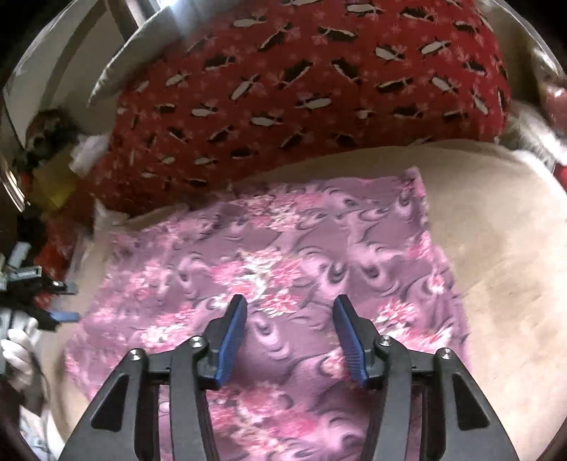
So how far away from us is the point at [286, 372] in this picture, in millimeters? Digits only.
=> 109
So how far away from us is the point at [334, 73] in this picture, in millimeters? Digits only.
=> 234
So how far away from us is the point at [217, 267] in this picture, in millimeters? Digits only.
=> 180
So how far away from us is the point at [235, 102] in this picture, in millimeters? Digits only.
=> 290
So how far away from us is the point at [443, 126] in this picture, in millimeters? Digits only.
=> 243
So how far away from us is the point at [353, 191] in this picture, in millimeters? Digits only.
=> 183
